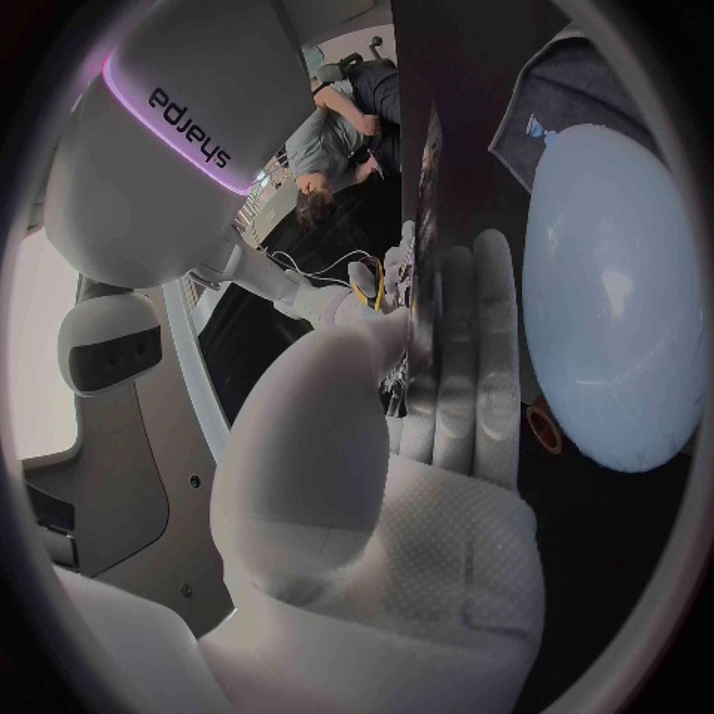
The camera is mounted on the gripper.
Can you measure point (481, 170) to point (536, 418) in metres? No need to be exact. Answer: The actual distance between point (481, 170) and point (536, 418) is close to 0.3 m.
Depth reading at point (305, 237) in metres? No need to be exact. Answer: In camera coordinates, point (305, 237) has a depth of 1.4 m.
Ranking point (481, 170) and point (208, 372) by distance from the camera, which comes out farther? Answer: Of the pair point (481, 170) and point (208, 372), the one farther out is point (208, 372).
Could you check which is nearer to the camera, point (536, 418) or point (252, 308)? Answer: Of point (252, 308) and point (536, 418), the one nearer the lens is point (536, 418).
